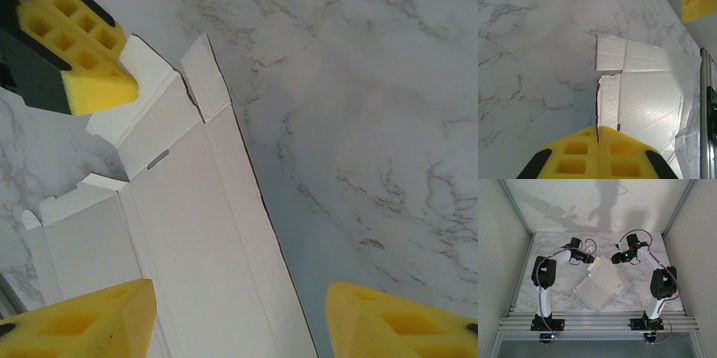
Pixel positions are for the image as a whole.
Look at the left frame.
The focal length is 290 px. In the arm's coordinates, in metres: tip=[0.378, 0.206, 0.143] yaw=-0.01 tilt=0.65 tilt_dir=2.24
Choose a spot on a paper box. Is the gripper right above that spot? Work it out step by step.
Paper box: pixel (194, 246)
Spot straight below the gripper: (284, 265)
Gap right in the image ≈ -0.070 m
Gap up in the image ≈ -0.001 m
Image right, in the arm's axes = (cos(yaw), sin(yaw)) = (cos(-0.01), sin(-0.01)) = (1.000, -0.010)
Image up, in the arm's axes = (-sin(yaw), cos(yaw)) = (0.010, 1.000)
Move = gap right × image right + gap up × image up = -0.070 × (1.000, -0.010) + (-0.001) × (0.010, 1.000) = (-0.070, 0.000) m
Target = tip + move = (0.378, 0.206) + (-0.070, 0.000) = (0.308, 0.206) m
Distance to move = √((-0.070)² + 0.000²) = 0.070 m
Lined up (within 0.02 m)? 0.070 ≥ 0.02, so no
